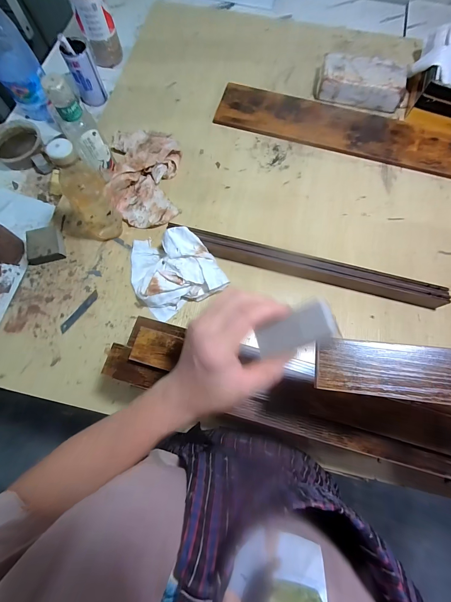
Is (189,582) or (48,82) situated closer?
(189,582)

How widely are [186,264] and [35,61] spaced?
61.5 cm

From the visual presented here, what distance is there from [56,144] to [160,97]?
0.448m

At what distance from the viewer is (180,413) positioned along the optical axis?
0.245 m

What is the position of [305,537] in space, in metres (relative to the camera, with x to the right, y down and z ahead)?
(0.064, 0.189, 0.215)

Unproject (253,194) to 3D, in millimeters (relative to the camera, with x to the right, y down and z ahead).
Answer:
(65, -252, 632)

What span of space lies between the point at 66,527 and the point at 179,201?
57.8 centimetres

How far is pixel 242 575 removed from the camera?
19.3 centimetres

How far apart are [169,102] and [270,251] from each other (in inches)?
20.10

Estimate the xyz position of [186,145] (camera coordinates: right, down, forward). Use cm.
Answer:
(-9.5, -37.8, 65.3)

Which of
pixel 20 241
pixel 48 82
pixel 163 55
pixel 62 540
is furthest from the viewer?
pixel 163 55

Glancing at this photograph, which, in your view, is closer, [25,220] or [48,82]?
[48,82]

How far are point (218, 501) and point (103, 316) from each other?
1.350 feet

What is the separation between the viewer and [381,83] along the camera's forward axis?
0.659 metres

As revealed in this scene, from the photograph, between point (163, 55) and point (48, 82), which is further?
point (163, 55)

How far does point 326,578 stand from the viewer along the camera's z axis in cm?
18.7

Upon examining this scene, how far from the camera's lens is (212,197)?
2.068 ft

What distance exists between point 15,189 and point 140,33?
61.8 cm

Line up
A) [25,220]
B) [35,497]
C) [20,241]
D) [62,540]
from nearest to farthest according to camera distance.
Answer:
[62,540]
[35,497]
[20,241]
[25,220]

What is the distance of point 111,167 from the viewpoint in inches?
23.62

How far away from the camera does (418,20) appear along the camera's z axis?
2.778 feet

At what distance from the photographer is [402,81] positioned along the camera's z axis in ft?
2.175

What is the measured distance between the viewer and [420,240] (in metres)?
0.603
